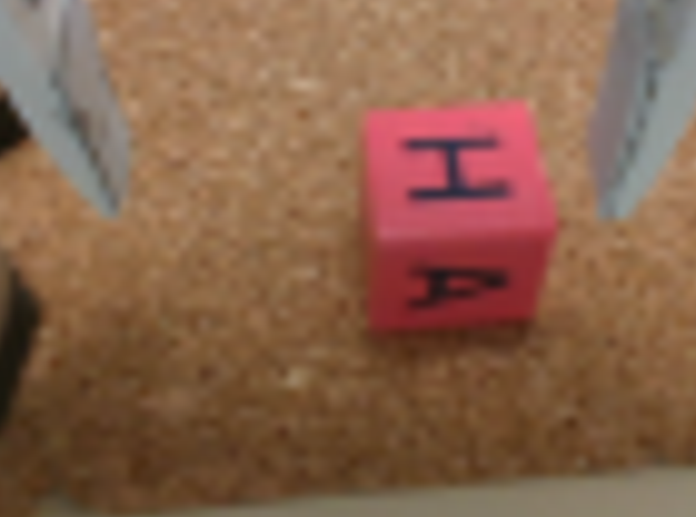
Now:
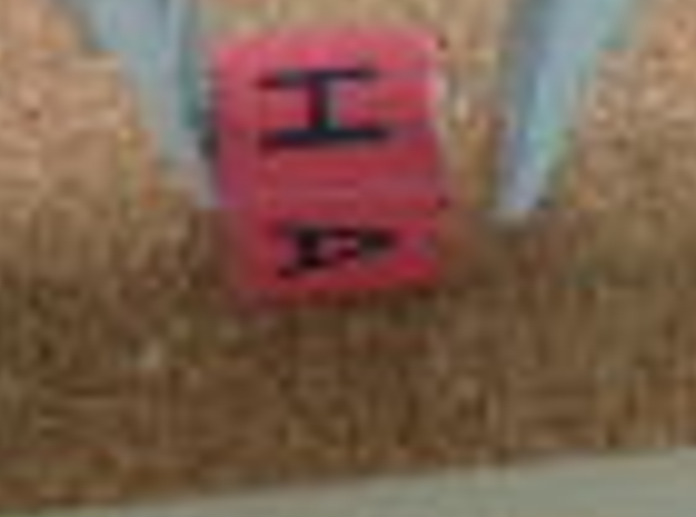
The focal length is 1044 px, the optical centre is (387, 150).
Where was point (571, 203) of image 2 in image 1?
[640, 255]
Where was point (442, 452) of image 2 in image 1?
[545, 461]
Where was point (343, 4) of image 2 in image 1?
[434, 85]
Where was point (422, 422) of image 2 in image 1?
[528, 435]
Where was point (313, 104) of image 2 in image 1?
[450, 164]
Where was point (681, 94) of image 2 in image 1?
out of view
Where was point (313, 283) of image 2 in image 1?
[434, 317]
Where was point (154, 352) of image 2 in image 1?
[298, 372]
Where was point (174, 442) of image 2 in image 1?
[322, 448]
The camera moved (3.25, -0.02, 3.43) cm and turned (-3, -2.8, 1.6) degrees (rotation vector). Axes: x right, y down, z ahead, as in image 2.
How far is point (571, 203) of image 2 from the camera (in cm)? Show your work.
Same point in image 1: (640, 255)
Lens distortion: small
With the camera's turn undone = (640, 255) rotated by (3, 2.8, -1.6) degrees = (696, 193)
Disparity in x = 696 - 571 = 125 px
Pixels from centre = 696 - 387 = 309 px
Depth = (focal length * move right - pixels from centre * move ahead) / disparity = (1044 * 3.25 - 309 * 3.43) / 125 = (3393 - 1059.87) / 125 = 2333.13 / 125 = 18.7 cm
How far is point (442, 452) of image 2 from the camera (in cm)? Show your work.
Same point in image 1: (545, 461)
Lens distortion: small
With the camera's turn undone = (545, 461) rotated by (3, 2.8, -1.6) degrees = (603, 400)
Disparity in x = 603 - 442 = 161 px
Pixels from centre = 603 - 387 = 216 px
Depth = (focal length * move right - pixels from centre * move ahead) / disparity = (1044 * 3.25 - 216 * 3.43) / 161 = (3393 - 740.88) / 161 = 2652.12 / 161 = 16.5 cm
